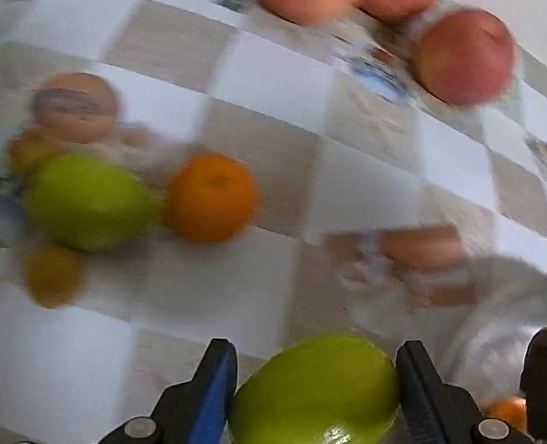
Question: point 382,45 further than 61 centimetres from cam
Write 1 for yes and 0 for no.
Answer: 0

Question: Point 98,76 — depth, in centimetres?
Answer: 19.9 centimetres.

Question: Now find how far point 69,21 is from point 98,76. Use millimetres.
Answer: 50 millimetres.

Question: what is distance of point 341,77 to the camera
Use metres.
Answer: 0.253 metres.

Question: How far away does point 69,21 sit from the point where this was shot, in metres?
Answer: 0.205 metres.

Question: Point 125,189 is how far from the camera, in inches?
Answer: 6.2 inches.

